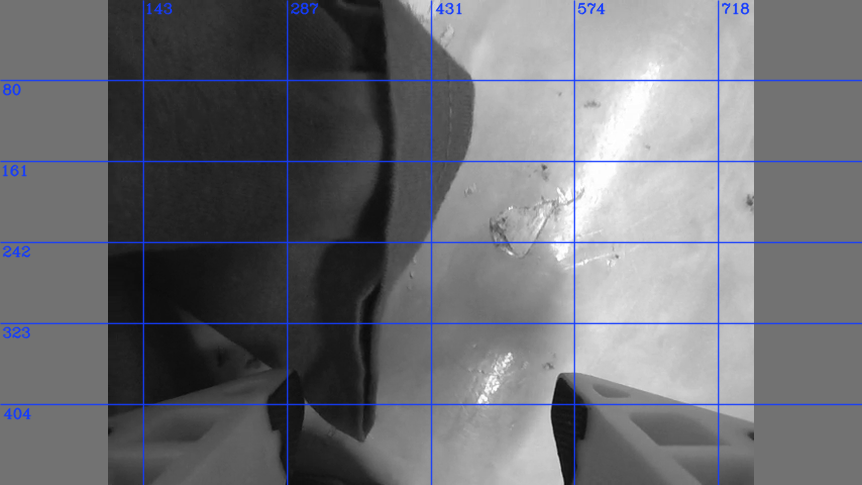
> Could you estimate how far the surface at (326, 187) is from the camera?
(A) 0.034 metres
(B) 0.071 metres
(B)
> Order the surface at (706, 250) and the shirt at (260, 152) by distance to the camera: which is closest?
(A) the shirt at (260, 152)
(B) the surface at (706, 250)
(A)
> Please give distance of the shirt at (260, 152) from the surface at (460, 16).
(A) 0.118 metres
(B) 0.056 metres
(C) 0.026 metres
(B)
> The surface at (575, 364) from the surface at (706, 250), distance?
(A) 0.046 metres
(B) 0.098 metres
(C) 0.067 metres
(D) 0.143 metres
(A)
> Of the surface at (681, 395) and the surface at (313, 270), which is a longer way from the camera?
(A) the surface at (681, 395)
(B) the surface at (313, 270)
(A)
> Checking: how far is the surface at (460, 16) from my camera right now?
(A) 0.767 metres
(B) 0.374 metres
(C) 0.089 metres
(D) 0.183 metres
(C)
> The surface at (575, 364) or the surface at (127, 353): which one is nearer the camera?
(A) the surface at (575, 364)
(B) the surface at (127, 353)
(B)
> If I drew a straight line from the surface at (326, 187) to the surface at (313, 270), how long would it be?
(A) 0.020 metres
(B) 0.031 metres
(B)
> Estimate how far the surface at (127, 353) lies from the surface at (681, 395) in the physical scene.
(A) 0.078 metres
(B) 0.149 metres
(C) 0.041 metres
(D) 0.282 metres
(B)
